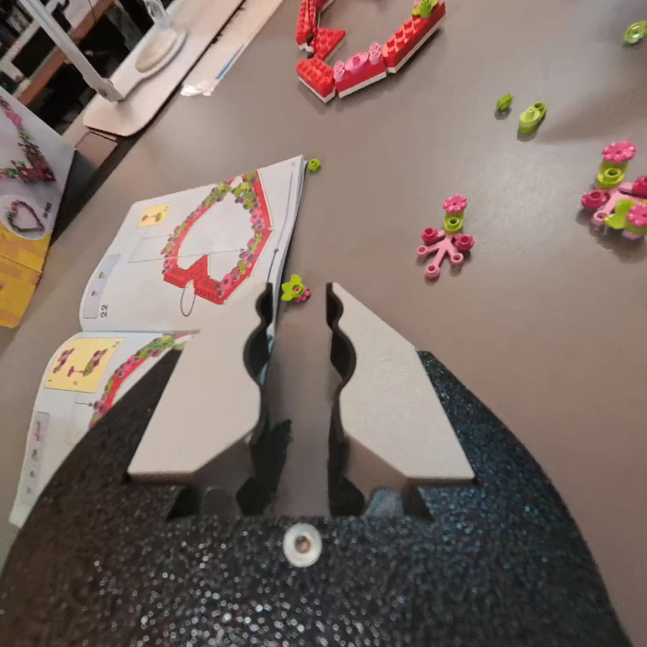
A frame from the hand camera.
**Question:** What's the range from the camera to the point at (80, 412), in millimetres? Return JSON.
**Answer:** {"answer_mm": 186}

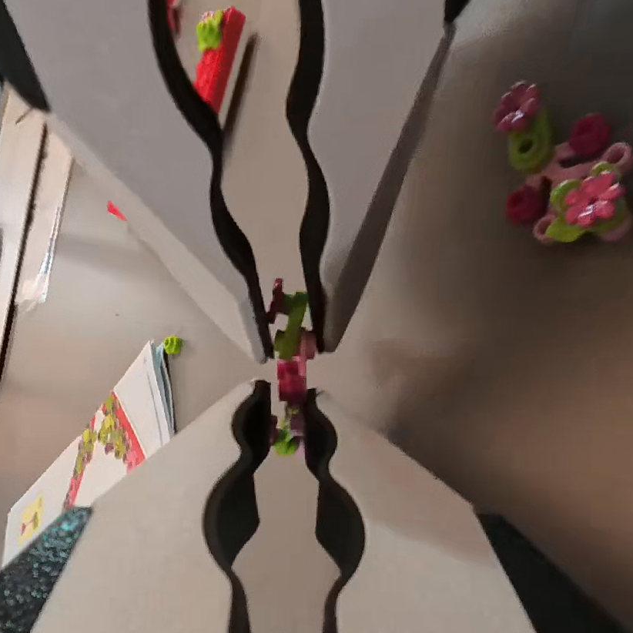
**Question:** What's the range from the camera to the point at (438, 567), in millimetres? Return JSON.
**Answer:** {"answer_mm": 81}

